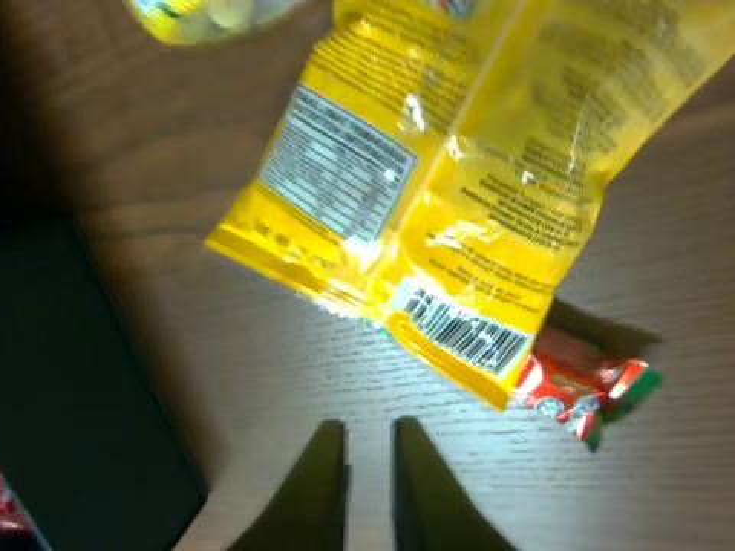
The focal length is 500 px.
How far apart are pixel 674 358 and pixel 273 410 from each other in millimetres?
171

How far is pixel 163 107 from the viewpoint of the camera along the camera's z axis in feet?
0.626

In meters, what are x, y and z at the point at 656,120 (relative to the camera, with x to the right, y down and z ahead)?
(0.069, -0.037, 0.119)

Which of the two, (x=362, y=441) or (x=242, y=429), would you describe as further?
(x=242, y=429)

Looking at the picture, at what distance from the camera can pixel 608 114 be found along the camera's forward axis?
0.374 ft

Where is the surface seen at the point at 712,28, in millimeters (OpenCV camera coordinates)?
(79, -57, 114)

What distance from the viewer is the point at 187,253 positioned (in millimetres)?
217

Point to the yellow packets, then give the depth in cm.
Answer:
(492, 182), 12.5 cm

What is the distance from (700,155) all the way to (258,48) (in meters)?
0.143

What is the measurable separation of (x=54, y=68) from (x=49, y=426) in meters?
0.145

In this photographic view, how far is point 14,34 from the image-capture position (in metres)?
0.199

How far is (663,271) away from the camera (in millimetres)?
158

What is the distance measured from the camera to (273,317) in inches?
8.54

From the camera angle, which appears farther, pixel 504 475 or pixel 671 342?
pixel 504 475

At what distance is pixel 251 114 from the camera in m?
0.180

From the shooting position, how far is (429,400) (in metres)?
0.209

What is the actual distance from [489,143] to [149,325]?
7.58 inches

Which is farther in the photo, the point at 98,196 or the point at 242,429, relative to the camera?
the point at 242,429
